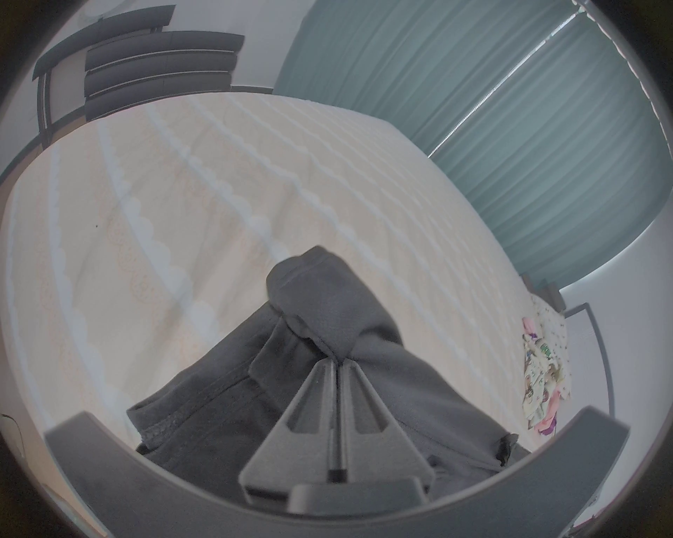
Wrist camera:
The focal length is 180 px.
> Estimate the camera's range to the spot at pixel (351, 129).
approximately 0.425 meters
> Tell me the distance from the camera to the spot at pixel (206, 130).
approximately 0.173 meters
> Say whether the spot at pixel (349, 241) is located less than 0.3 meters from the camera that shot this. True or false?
true
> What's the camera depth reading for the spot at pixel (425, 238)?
approximately 0.296 meters
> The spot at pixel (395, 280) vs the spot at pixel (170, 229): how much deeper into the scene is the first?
approximately 0.097 meters
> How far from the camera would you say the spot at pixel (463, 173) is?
approximately 1.100 meters
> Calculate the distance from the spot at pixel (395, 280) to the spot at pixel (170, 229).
approximately 0.219 meters
